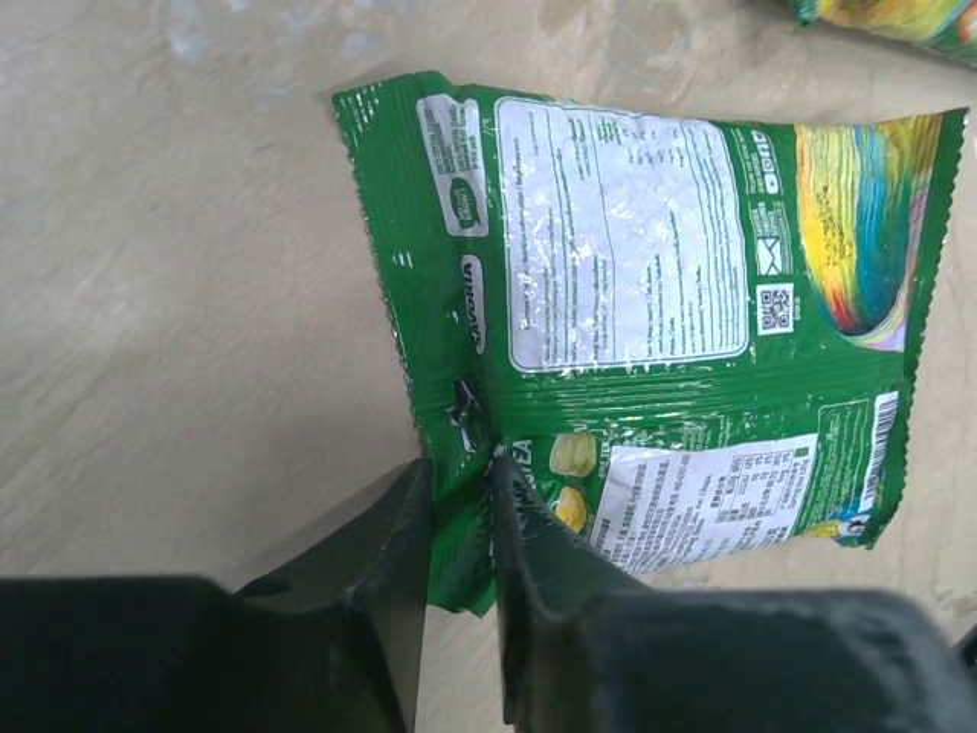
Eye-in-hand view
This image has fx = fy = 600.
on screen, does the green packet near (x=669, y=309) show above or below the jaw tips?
above

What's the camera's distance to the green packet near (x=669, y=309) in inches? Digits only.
5.1

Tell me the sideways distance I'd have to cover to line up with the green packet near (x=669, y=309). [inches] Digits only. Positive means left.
-1.8

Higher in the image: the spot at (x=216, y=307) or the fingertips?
the spot at (x=216, y=307)

